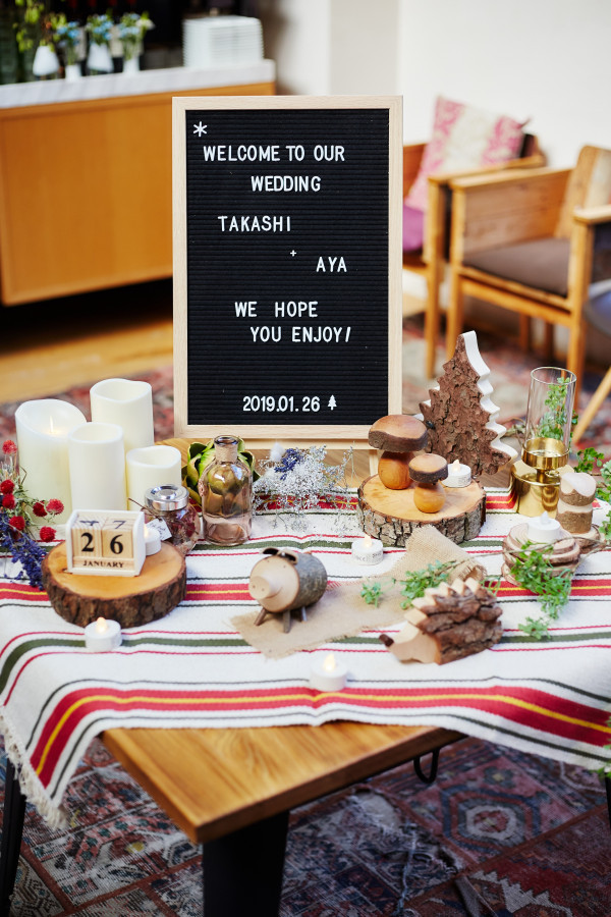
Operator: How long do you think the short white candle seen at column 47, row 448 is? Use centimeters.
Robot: Around 15 cm
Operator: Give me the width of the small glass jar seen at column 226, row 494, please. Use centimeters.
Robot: Around 6 cm
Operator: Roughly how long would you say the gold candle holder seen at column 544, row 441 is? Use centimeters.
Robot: Around 19 cm
